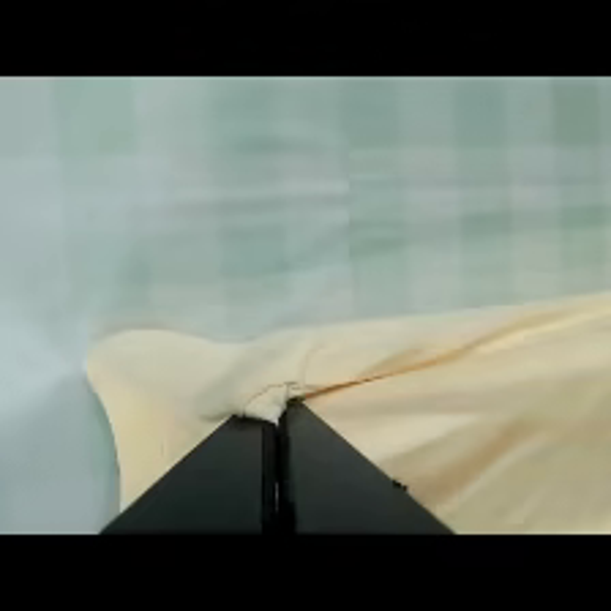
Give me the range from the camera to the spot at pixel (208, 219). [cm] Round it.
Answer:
I'd say 36 cm.
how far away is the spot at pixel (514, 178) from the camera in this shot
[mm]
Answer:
I'd say 424 mm.
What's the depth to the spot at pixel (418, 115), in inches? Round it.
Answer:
Roughly 16 in from the viewpoint.
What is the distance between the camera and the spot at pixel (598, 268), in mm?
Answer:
Estimated at 451 mm.
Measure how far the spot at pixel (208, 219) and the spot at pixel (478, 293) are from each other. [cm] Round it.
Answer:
Roughly 18 cm.
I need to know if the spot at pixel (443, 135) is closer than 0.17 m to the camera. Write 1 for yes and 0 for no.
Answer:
0
